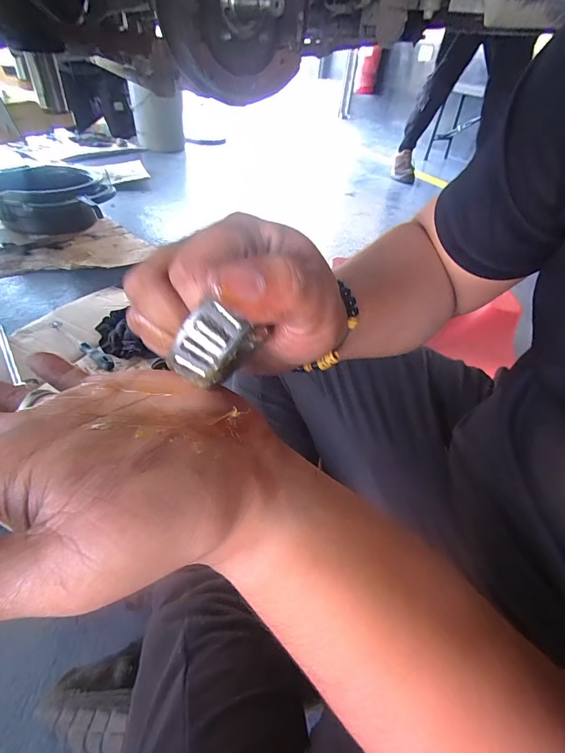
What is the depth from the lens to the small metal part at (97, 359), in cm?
77.9
